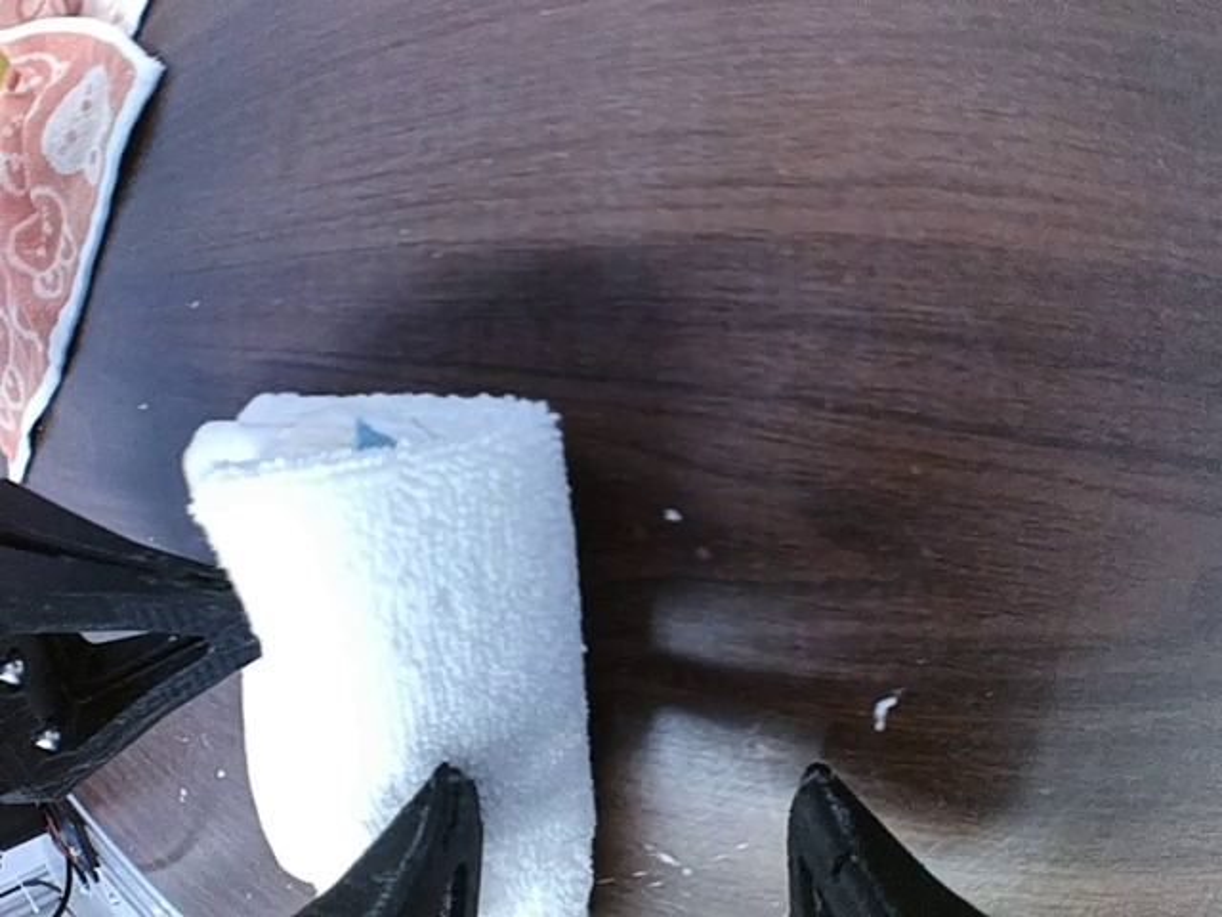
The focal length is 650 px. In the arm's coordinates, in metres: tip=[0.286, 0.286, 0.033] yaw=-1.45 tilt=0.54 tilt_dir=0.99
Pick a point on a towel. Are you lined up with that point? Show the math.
Towel: pixel (388, 530)
Where the gripper would land: (678, 742)
Error right in the image ≈ -0.027 m
Error up in the image ≈ 0.046 m
Image right, in the arm's axes = (cos(yaw), sin(yaw)) = (cos(-1.45), sin(-1.45)) = (0.121, -0.993)
Image up, in the arm's axes = (-sin(yaw), cos(yaw)) = (0.993, 0.121)
Move = error right × image right + error up × image up = -0.027 × (0.121, -0.993) + 0.046 × (0.993, 0.121) = (0.042, 0.032) m
Target = tip + move = (0.286, 0.286) + (0.042, 0.032) = (0.328, 0.318) m
Distance to move = √(0.042² + 0.032²) = 0.053 m
Lined up (within 0.02 m)? 0.053 ≥ 0.02, so no
